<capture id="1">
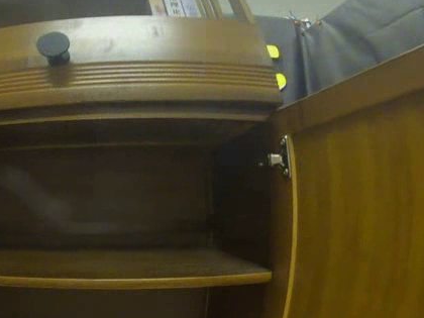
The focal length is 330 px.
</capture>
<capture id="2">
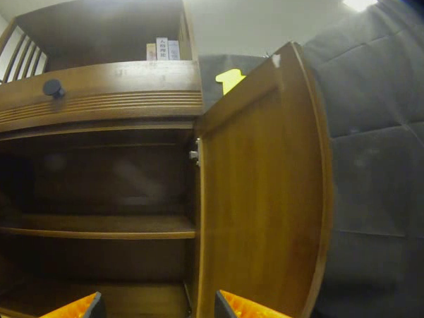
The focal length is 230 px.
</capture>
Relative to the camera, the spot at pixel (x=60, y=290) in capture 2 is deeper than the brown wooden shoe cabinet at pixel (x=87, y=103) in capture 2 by 0.10 m.
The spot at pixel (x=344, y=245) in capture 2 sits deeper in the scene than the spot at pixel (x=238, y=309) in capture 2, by 0.52 m.
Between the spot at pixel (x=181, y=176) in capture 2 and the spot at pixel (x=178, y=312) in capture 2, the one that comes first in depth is the spot at pixel (x=178, y=312) in capture 2.
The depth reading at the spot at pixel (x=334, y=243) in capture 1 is 0.31 m.
